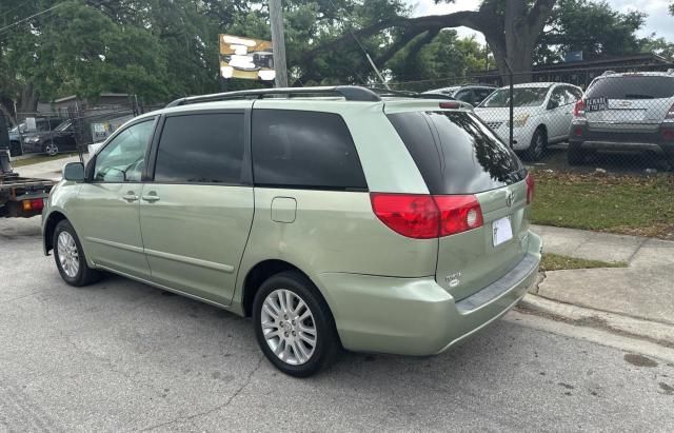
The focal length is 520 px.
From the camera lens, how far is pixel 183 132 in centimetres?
393

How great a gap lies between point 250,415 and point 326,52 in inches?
1062

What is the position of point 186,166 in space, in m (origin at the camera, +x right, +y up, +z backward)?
(-1.10, 0.36, -3.82)

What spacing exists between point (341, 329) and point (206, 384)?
997mm

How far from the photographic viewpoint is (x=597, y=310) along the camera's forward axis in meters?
4.14

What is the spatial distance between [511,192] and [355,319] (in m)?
1.30

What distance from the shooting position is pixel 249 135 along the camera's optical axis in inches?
136

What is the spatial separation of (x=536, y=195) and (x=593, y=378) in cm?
514

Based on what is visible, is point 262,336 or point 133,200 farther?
point 133,200

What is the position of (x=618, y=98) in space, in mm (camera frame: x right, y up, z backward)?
(4546, 1903, -8406)

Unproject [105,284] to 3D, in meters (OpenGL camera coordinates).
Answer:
(-2.32, -0.69, -5.23)

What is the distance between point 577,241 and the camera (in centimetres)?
579

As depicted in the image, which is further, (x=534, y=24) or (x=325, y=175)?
(x=534, y=24)

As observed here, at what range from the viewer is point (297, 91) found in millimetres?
3422

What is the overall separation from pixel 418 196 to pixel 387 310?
626 millimetres

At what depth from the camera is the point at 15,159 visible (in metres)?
21.6

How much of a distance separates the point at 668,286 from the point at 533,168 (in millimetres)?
5921

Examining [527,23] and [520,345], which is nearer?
[520,345]

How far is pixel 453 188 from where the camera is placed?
2.86 m

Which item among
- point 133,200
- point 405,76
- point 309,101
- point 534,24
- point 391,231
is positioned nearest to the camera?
point 391,231

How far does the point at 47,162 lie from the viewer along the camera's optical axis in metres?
19.0

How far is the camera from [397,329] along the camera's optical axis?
2773mm

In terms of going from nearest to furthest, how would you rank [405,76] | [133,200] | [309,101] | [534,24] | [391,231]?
[391,231], [309,101], [133,200], [534,24], [405,76]
